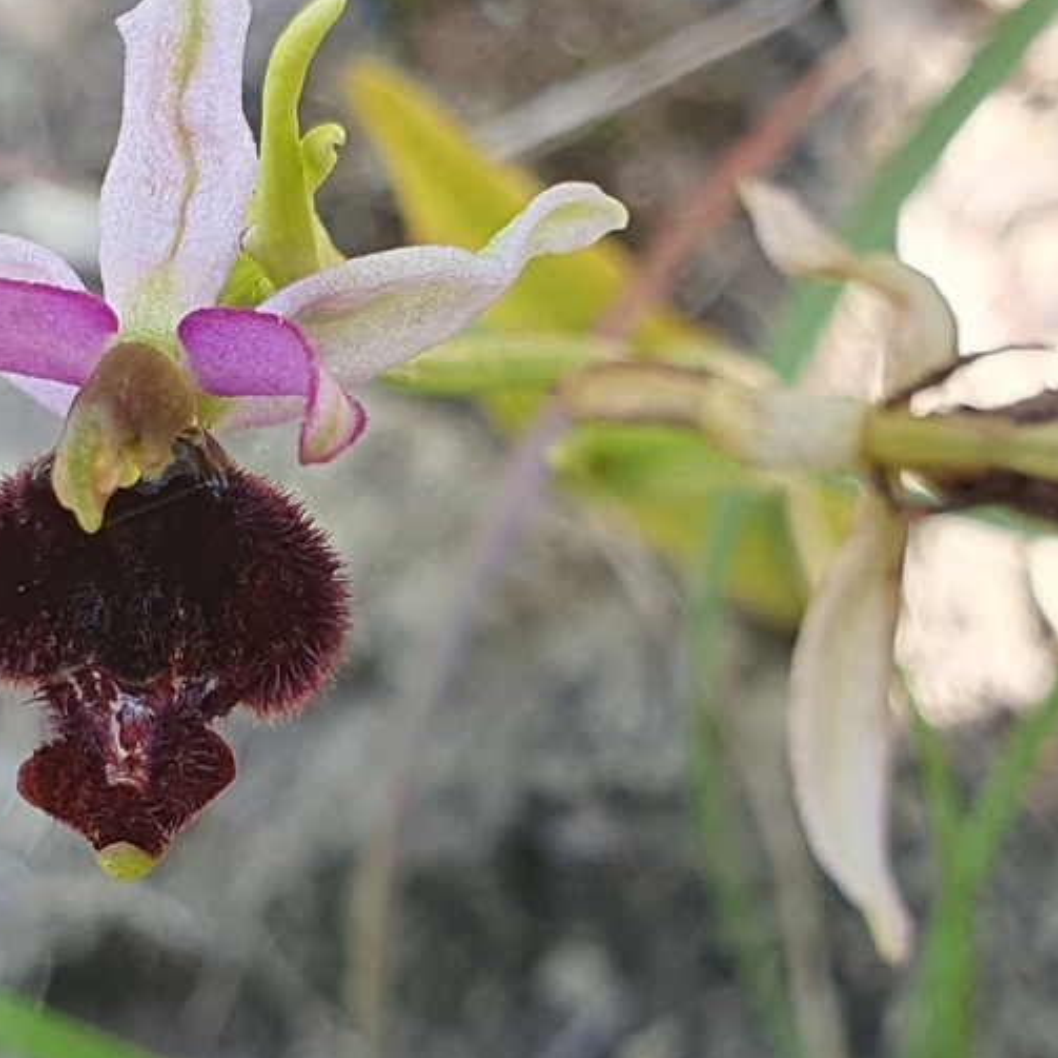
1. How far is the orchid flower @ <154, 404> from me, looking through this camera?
roughly 2.5 inches
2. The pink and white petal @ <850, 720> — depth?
roughly 2.7 inches
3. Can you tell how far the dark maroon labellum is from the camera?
roughly 2.7 inches
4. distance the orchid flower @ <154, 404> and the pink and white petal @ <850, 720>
roughly 0.9 inches
